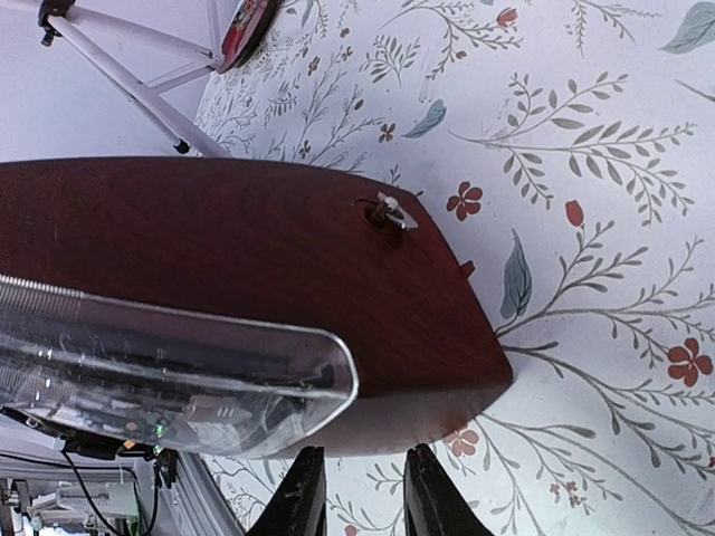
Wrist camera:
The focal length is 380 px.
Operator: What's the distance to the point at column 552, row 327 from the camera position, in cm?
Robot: I'd say 11.6 cm.
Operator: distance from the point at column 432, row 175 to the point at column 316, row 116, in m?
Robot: That's roughly 0.126 m.
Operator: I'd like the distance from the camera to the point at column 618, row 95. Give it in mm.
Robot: Estimated at 104 mm.
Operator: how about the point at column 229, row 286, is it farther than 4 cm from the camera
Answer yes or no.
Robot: Yes.
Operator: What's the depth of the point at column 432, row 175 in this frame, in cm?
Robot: Close to 16.7 cm.
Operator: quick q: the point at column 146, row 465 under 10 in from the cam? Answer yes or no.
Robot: No.
